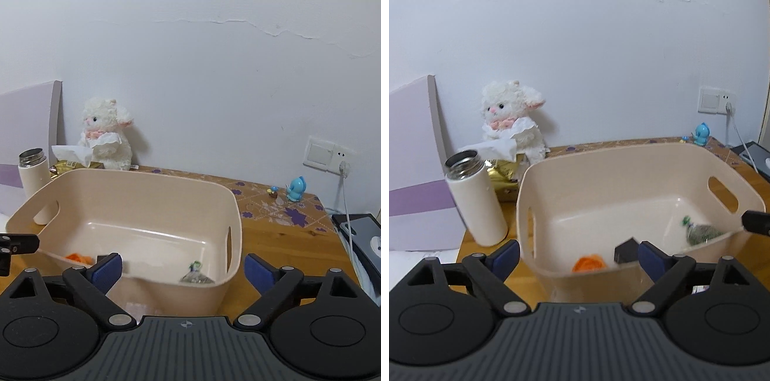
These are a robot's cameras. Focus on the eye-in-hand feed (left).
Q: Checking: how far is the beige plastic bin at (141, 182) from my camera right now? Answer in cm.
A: 36.0 cm.
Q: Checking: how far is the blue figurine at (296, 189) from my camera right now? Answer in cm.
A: 54.2 cm.
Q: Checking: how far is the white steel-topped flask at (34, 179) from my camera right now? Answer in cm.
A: 33.4 cm.
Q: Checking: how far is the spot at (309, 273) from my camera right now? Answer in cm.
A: 33.4 cm.
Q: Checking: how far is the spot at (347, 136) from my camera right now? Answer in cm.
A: 51.8 cm.
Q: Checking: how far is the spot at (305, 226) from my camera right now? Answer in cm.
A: 46.1 cm.
